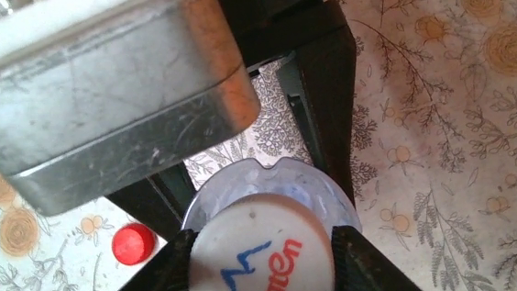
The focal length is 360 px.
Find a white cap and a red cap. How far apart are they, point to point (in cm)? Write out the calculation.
White cap: pixel (262, 274), depth ≈ 7.8 cm
Red cap: pixel (134, 240), depth ≈ 26.6 cm
Gap in the image plane ≈ 10.9 cm
Depth gap = 26.6 − 7.8 = 18.8 cm
Straight-line distance = √(gap in the image plane² + depth gap²) = √(10.9² + 18.8²) = 21.7 cm
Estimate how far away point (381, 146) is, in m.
0.25
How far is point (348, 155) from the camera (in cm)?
12.7
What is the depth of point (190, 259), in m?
0.08
